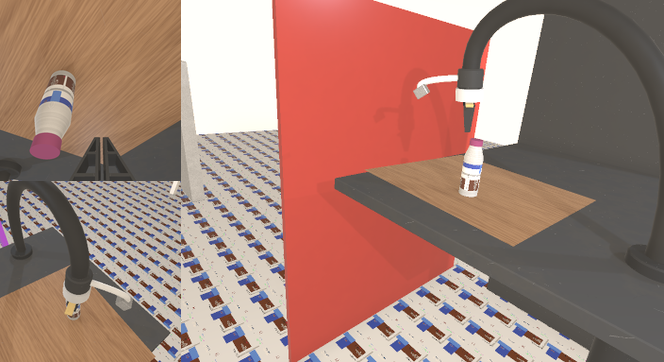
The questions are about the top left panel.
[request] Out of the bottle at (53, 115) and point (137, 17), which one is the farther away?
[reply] That would be point (137, 17).
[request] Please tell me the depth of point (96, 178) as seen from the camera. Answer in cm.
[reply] I'd say 8.9 centimeters.
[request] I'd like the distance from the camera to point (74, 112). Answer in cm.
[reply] 29.7 centimeters from the camera.
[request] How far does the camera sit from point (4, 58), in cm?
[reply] Roughly 22.1 centimeters.
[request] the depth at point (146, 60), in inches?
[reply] Approximately 8.9 inches.
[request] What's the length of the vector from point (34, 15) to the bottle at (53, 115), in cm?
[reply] 13.5 centimeters
